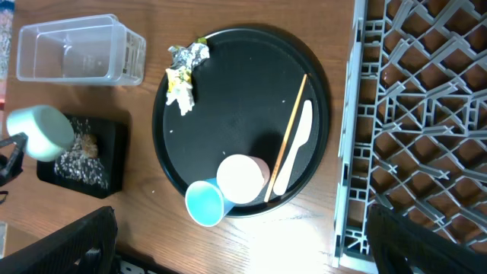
* **lens-to-round black tray @ [246, 80] distance:** 18.8 in
